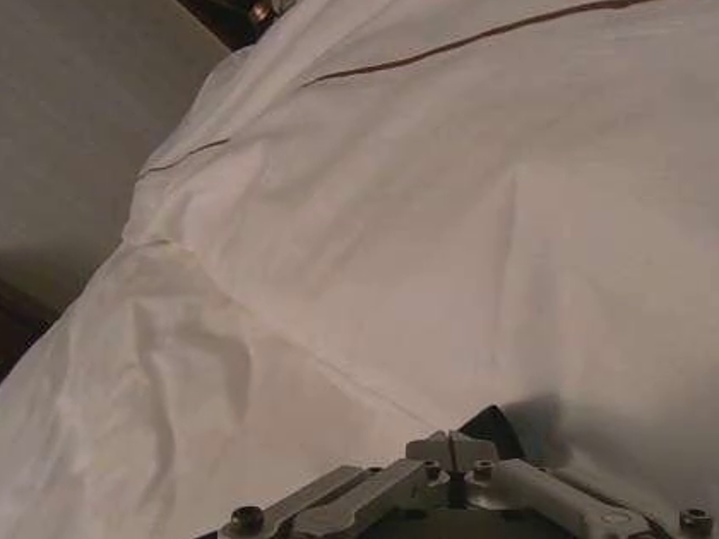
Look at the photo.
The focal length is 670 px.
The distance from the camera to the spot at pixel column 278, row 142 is 48.2 cm.
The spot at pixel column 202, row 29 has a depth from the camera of 344.4 cm.
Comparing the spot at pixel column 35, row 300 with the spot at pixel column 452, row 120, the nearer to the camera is the spot at pixel column 452, row 120.
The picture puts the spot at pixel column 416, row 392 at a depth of 28.0 cm.
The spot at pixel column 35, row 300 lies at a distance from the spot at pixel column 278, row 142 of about 302.7 cm.
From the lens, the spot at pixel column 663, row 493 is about 17.0 cm away.
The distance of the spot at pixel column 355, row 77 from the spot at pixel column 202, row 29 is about 327.9 cm.
